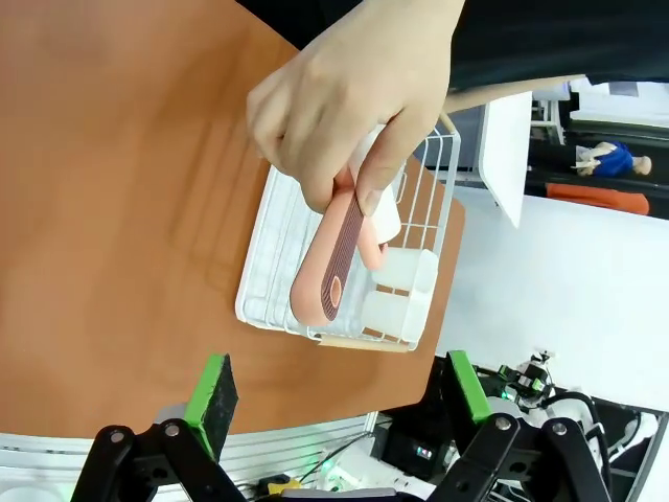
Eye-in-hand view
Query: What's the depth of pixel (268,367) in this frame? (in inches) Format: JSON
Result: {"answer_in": 22.3}
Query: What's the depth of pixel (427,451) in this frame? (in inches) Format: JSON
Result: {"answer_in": 98.2}
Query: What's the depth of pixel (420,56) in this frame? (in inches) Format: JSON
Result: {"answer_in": 7.7}
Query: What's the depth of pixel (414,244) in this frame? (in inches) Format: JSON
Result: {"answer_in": 33.9}
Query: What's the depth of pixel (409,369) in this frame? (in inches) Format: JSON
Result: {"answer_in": 37.2}
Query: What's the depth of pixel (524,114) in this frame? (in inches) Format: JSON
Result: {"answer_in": 56.6}
